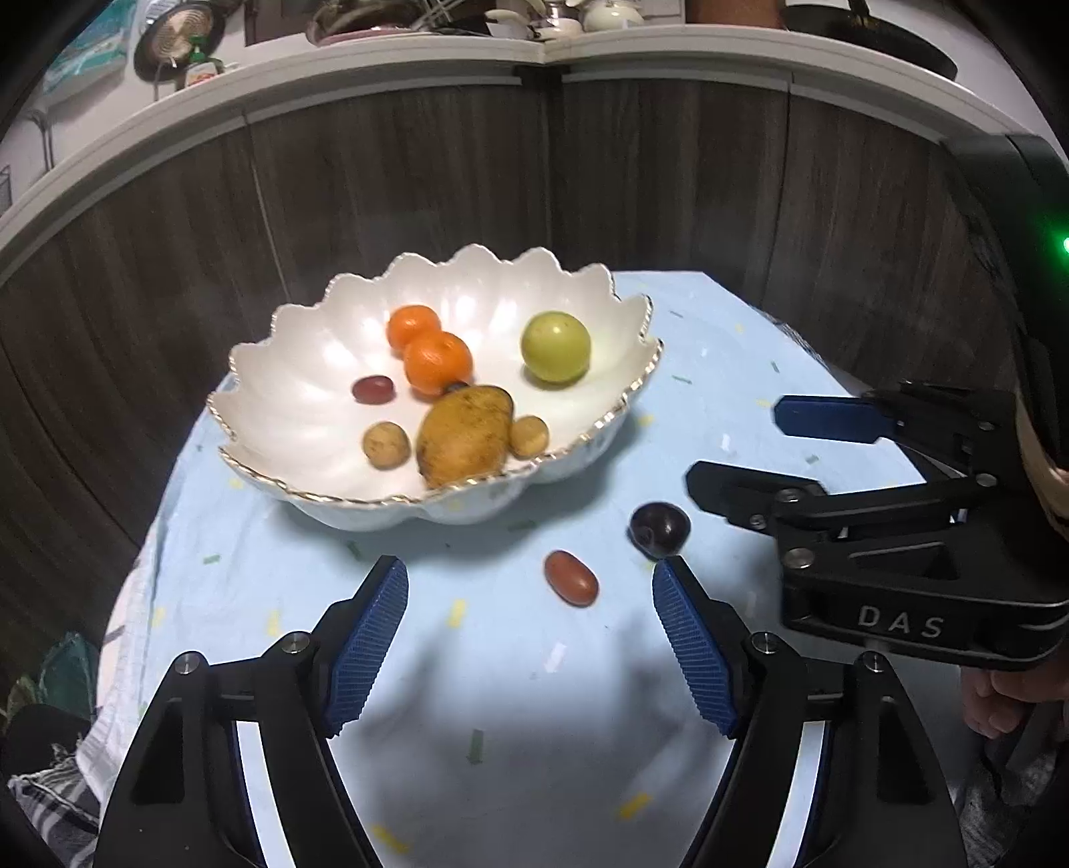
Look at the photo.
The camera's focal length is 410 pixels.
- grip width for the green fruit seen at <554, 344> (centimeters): 5
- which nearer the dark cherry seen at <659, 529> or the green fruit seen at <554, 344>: dark cherry
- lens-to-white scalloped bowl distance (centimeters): 25
